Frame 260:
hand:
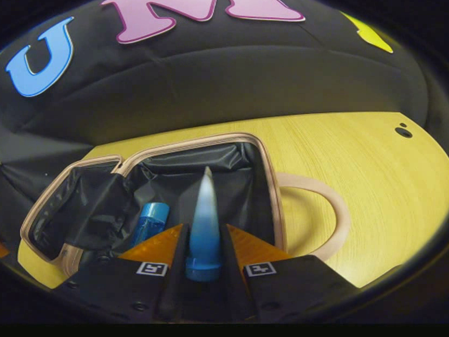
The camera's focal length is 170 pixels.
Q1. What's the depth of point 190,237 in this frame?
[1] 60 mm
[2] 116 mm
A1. 2

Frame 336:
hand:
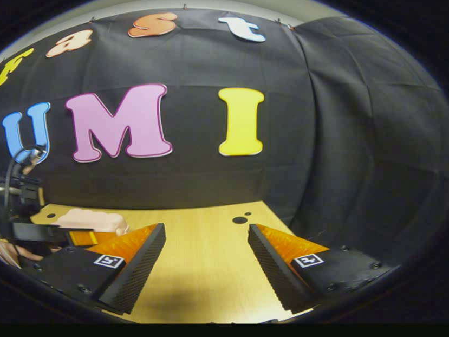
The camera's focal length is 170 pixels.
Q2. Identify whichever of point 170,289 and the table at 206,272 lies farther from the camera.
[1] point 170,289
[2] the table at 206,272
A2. 2

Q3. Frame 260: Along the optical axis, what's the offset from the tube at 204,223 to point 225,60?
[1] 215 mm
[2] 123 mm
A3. 2

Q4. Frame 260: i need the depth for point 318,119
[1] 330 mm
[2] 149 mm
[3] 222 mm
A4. 1

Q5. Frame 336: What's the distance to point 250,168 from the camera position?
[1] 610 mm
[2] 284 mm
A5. 1

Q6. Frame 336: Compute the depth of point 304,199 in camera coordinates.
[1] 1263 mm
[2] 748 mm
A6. 2

